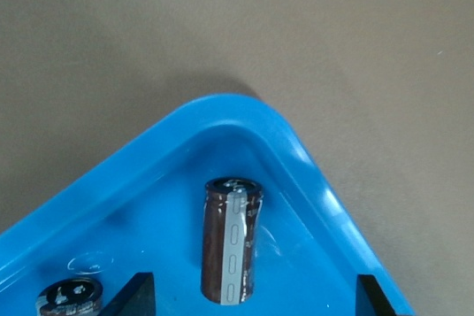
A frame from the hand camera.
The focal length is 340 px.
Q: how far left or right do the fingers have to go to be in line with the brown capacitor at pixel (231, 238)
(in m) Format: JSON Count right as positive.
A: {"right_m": -0.012}
